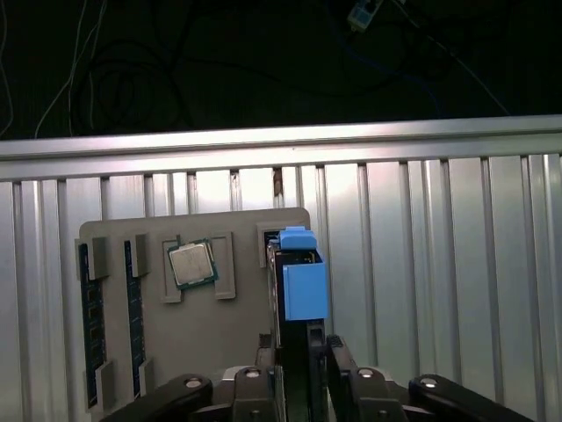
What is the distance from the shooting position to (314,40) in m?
1.159

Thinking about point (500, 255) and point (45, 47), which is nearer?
point (500, 255)

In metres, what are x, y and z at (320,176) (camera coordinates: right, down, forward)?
(0.038, -0.037, 0.328)

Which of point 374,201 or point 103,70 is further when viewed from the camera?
point 103,70

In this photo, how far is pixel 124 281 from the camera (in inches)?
11.11

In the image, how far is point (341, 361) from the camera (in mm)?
130

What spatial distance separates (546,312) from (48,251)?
47.2cm

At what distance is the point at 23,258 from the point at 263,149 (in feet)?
0.791

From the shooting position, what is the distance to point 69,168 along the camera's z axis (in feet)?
1.038

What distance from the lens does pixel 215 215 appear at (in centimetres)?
31.2

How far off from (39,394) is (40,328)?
2.35 inches

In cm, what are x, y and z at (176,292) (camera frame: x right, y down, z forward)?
(-9.1, 6.7, 30.2)

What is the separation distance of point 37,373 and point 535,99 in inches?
60.32

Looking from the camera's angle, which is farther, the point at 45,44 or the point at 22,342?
the point at 45,44

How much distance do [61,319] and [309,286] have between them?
10.72 inches

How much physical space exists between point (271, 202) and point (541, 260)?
10.46 inches

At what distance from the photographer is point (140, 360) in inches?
11.71

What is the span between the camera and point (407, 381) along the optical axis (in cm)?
32.4

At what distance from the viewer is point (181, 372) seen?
0.309 meters

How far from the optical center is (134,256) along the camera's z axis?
28.7 cm

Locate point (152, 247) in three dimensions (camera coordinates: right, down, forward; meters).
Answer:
(-0.114, 0.028, 0.306)
